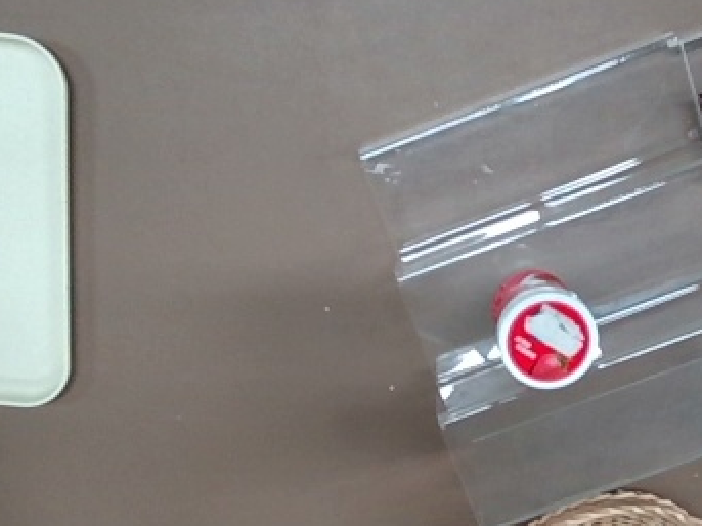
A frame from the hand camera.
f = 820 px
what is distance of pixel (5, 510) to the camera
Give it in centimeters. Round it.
About 67 centimeters
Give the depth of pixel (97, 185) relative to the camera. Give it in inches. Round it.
About 24 inches
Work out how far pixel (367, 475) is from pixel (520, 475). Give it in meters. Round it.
About 0.17 meters
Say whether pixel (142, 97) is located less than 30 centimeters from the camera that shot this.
No
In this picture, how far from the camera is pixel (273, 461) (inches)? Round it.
About 25 inches
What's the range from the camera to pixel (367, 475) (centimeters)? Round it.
About 62 centimeters
